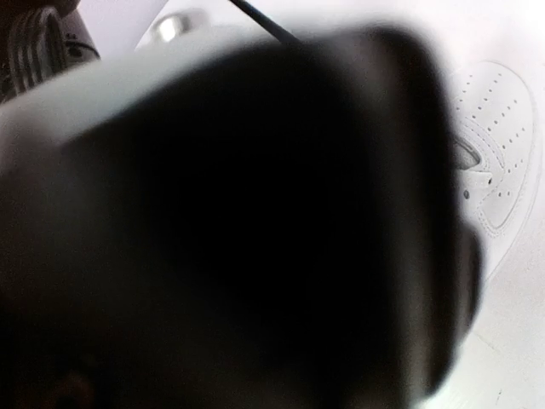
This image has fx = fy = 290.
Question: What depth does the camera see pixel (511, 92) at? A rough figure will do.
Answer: 11 centimeters

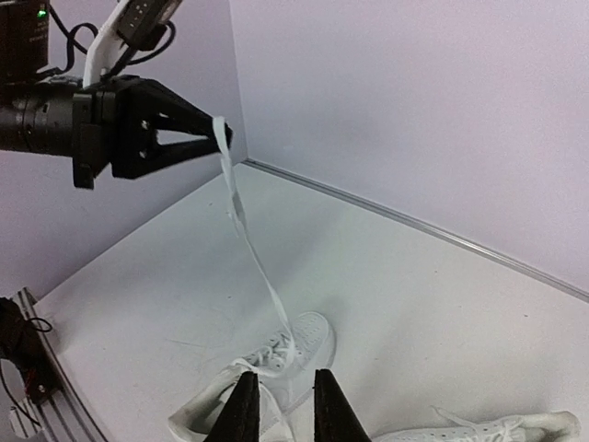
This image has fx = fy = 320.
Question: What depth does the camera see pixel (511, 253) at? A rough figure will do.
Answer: 60 centimeters

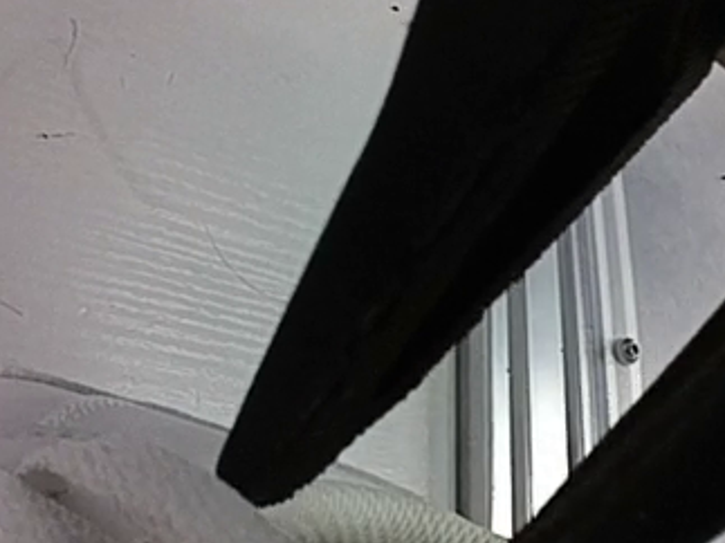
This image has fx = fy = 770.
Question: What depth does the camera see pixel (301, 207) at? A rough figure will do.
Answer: 24 centimeters

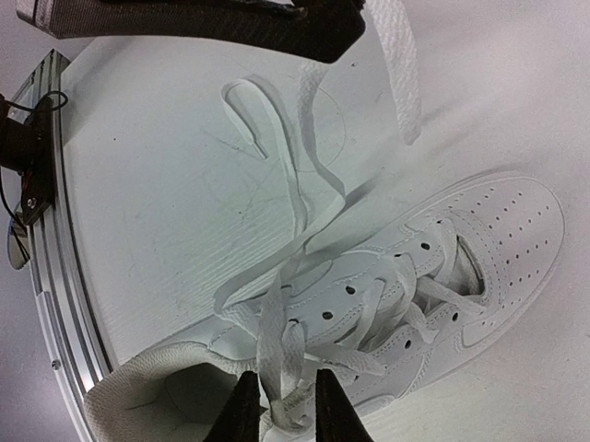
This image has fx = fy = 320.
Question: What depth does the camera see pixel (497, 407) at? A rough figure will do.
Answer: 16 centimeters

